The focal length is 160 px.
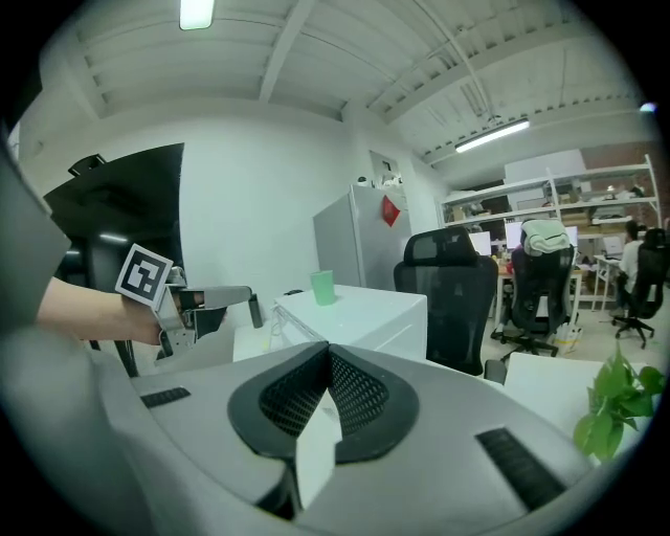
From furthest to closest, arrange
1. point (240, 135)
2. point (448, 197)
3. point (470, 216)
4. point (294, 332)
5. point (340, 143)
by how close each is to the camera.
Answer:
point (448, 197) → point (470, 216) → point (340, 143) → point (240, 135) → point (294, 332)

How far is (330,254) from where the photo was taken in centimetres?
113.5

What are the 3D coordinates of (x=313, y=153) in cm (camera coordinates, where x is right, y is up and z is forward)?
(-15.1, 106.5, 129.4)

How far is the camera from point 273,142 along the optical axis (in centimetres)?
110.7

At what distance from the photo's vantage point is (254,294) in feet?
3.16

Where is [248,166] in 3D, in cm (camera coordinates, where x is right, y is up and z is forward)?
(-62.2, 76.8, 101.9)

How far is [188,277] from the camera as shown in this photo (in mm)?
828

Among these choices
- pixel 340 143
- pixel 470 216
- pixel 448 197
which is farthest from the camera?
pixel 448 197

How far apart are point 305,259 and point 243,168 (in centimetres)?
86.8

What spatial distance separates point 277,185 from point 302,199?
0.731ft

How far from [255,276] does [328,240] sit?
57.9 cm

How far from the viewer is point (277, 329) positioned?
88.6 centimetres

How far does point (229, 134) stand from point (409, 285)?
5.575ft

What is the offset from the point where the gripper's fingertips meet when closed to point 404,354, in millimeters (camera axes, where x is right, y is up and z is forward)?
(181, -151, 214)

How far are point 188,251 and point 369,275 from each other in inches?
45.07

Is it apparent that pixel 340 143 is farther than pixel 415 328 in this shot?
Yes

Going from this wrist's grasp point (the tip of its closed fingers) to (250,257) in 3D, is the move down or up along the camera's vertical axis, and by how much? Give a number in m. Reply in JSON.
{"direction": "up", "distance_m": 0.122}

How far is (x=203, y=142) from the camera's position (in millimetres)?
824

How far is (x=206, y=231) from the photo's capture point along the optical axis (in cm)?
89.3

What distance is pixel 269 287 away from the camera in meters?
1.11

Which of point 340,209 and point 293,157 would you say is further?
point 293,157

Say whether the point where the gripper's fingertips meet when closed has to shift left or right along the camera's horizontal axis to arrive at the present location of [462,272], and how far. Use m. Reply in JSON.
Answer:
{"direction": "right", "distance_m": 0.581}

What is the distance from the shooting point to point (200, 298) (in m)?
0.18

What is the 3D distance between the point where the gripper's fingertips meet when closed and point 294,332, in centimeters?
31.4

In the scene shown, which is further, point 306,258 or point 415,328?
point 306,258

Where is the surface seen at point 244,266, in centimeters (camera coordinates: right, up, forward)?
(-59.1, 0.2, 102.1)

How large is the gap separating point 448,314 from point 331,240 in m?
0.82
